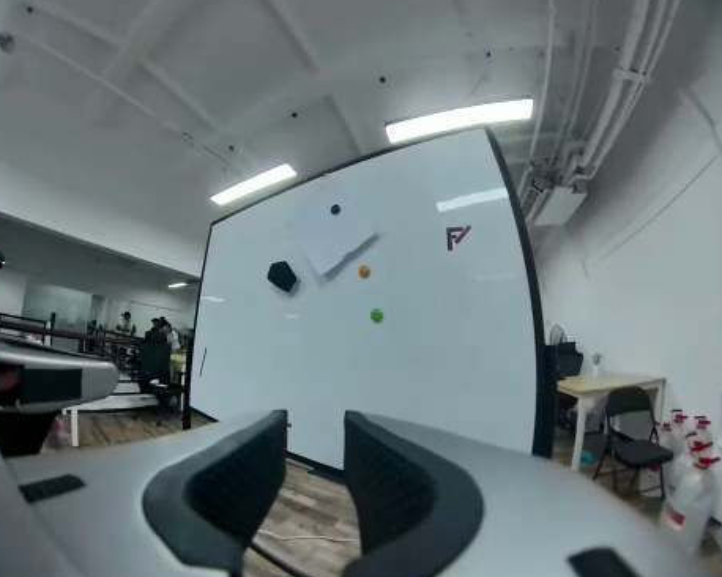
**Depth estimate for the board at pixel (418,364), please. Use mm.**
Roughly 516 mm

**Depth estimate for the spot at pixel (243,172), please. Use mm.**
Roughly 3277 mm

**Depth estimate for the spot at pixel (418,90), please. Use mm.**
Roughly 2278 mm

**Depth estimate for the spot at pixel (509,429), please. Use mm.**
Roughly 409 mm

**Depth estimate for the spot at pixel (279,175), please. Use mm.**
Roughly 2349 mm

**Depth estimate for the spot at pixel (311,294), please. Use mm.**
Roughly 679 mm

